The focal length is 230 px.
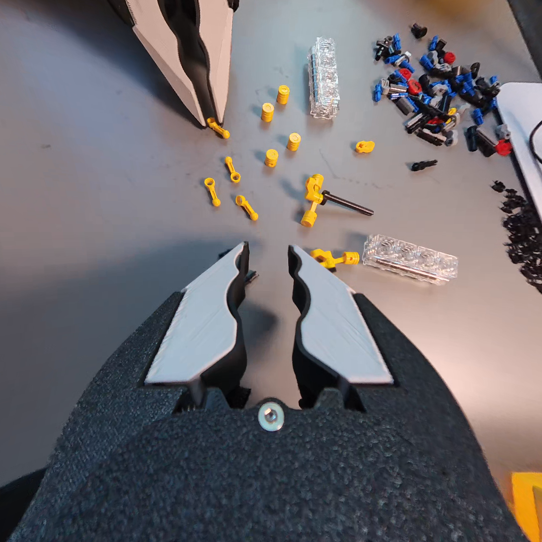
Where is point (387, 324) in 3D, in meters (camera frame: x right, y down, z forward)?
(0.041, 0.019, 0.081)

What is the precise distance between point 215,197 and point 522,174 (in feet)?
0.966

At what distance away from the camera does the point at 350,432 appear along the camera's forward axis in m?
0.049

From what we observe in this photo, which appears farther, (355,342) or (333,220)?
(333,220)

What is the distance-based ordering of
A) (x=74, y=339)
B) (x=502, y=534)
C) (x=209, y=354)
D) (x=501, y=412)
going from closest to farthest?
(x=502, y=534) → (x=209, y=354) → (x=74, y=339) → (x=501, y=412)

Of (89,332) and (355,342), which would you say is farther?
(89,332)

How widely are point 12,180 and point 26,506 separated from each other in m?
0.193

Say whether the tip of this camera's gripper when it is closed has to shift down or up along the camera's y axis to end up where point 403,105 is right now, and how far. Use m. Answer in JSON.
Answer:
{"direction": "up", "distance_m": 0.142}

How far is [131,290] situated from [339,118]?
225mm

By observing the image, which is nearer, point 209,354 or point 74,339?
point 209,354

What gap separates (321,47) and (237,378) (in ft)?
0.872

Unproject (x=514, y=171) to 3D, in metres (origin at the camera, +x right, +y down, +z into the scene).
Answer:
(0.238, -0.097, 0.222)

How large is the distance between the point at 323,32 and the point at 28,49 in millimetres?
258

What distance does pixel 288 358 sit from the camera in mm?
158

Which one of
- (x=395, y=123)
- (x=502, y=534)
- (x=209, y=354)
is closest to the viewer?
(x=502, y=534)

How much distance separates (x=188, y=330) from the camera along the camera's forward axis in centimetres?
7.8

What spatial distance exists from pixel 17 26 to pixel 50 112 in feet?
0.283

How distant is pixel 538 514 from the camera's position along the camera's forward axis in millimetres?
129

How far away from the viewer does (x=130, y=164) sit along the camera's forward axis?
172 millimetres

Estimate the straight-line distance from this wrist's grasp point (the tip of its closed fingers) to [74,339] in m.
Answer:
0.136

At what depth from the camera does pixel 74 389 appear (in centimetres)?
13.7

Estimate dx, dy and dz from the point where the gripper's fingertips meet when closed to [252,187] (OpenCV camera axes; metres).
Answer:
(-0.015, -0.052, 0.029)

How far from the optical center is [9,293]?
0.143m

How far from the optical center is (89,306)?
0.148 meters

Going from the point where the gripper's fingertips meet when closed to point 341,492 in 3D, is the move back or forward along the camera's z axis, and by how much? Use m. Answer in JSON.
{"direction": "back", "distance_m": 0.111}

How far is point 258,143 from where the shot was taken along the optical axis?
19.1 cm

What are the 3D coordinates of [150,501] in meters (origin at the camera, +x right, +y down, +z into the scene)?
(-0.021, 0.041, 0.040)
